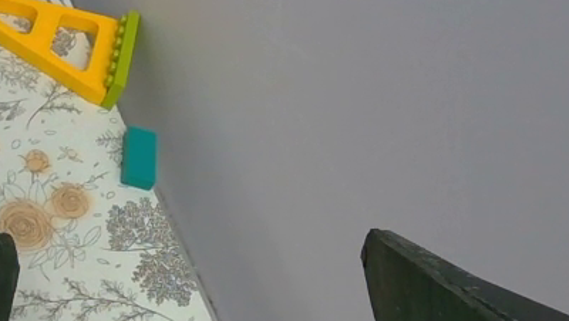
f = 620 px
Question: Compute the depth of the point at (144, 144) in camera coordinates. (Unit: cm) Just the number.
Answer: 48.5

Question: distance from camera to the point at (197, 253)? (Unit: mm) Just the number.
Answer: 480

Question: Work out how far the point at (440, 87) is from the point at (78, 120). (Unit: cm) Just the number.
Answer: 27.6

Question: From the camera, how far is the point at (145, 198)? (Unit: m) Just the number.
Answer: 0.469

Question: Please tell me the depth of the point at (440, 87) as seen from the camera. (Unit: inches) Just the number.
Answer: 14.0

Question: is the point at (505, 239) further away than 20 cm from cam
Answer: yes

